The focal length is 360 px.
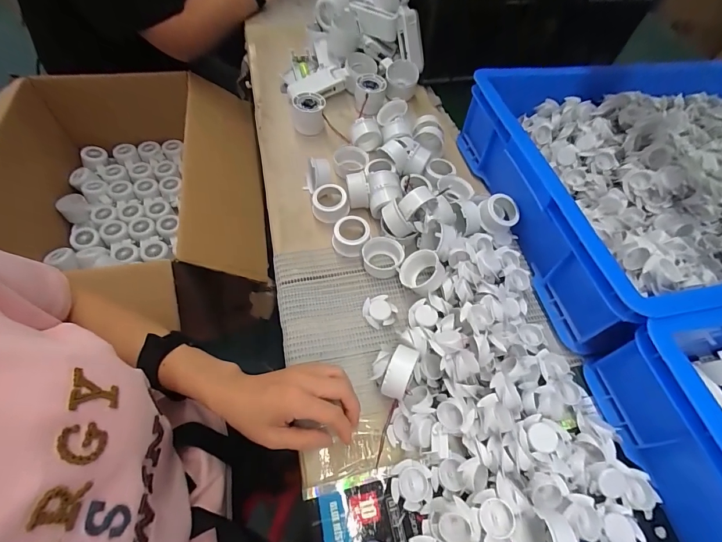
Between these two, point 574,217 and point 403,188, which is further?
point 403,188

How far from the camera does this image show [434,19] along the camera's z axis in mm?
635

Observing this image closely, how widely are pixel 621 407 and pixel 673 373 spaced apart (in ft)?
0.281

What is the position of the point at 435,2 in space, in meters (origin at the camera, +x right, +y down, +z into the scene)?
(0.123, -0.441, 0.589)

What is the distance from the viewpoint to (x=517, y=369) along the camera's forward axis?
369 mm

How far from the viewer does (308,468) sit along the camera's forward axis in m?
0.350

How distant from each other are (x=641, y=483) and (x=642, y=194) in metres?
0.367

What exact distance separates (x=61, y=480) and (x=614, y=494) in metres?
0.433

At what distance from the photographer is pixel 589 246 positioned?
0.380m

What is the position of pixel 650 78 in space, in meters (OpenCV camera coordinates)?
(0.497, -0.330, 0.616)

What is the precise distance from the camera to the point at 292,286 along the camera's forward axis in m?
0.448

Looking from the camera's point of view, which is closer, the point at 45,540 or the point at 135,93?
the point at 45,540

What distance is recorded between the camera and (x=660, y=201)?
491mm

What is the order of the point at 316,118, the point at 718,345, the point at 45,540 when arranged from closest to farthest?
the point at 45,540
the point at 718,345
the point at 316,118

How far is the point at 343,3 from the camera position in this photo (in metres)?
0.681

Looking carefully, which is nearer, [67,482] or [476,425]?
[67,482]

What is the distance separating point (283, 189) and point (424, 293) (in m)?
0.275

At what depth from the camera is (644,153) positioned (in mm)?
515

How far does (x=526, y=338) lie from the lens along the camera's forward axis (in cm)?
43.6

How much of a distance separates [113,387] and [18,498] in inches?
2.53

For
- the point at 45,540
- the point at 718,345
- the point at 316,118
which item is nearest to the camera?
the point at 45,540

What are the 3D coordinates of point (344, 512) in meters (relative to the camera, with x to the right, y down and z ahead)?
(-0.015, 0.219, 0.327)

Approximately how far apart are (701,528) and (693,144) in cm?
51.1
